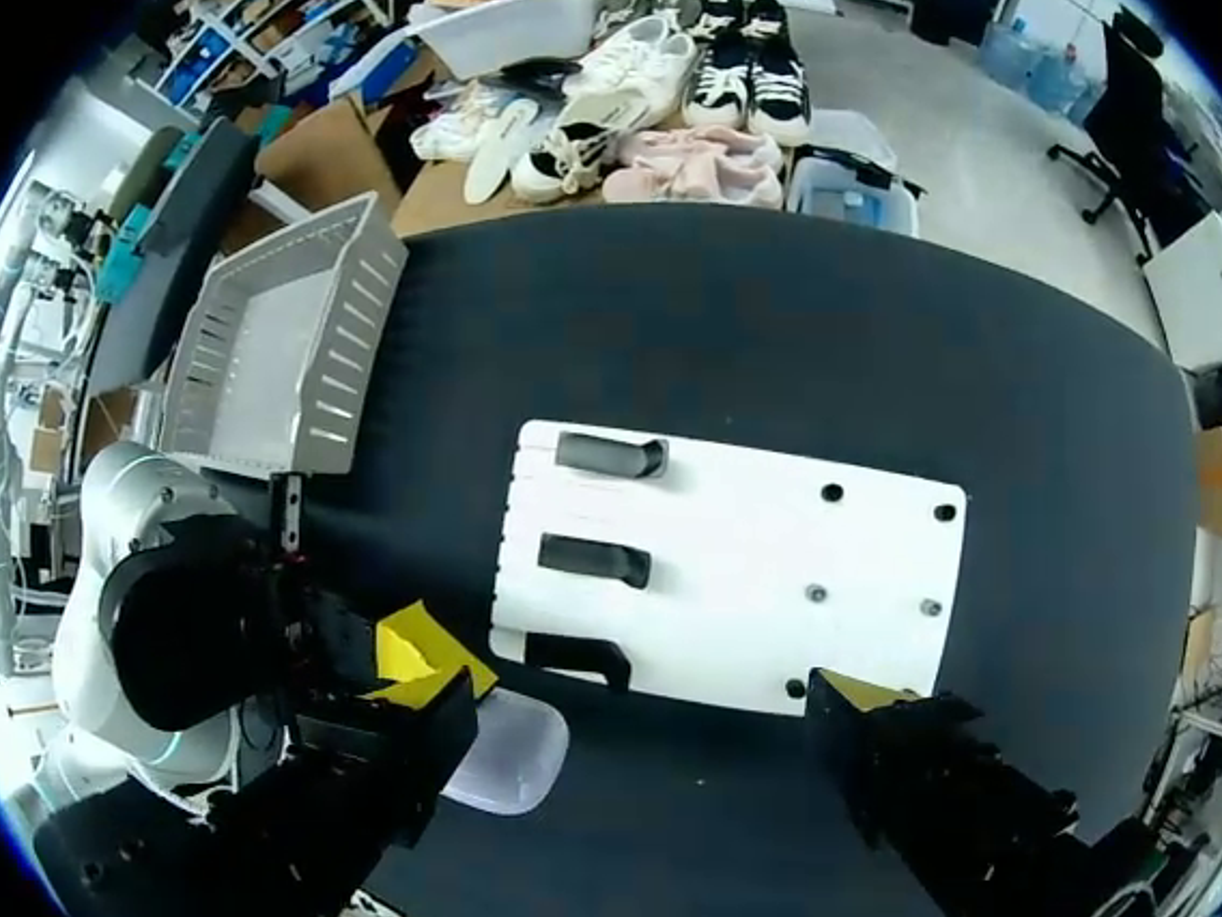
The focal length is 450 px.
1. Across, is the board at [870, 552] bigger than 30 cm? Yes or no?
No
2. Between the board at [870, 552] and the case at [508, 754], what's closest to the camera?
case
